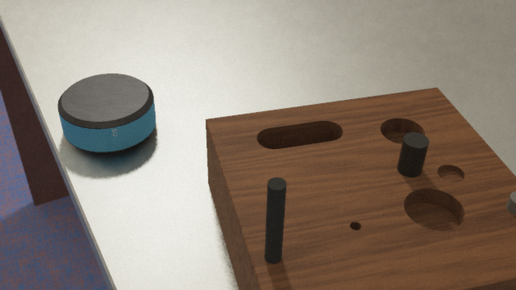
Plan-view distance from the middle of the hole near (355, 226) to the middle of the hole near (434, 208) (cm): 5.6 centimeters
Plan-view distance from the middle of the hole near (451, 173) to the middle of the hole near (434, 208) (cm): 4.0 centimeters
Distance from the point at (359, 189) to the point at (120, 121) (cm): 22.2 centimeters
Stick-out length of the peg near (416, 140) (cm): 2.6 centimeters
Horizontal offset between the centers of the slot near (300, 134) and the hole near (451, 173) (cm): 11.1 centimeters
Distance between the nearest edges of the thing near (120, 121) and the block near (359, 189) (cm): 8.0 centimeters
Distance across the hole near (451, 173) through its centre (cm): 1.9 centimeters
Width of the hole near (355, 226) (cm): 0.7 centimeters
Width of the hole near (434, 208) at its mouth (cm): 3.9 centimeters
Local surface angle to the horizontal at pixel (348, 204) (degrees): 0°
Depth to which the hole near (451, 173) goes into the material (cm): 0.5 centimeters
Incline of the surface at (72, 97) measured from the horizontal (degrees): 0°
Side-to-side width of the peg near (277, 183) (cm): 1.0 centimeters
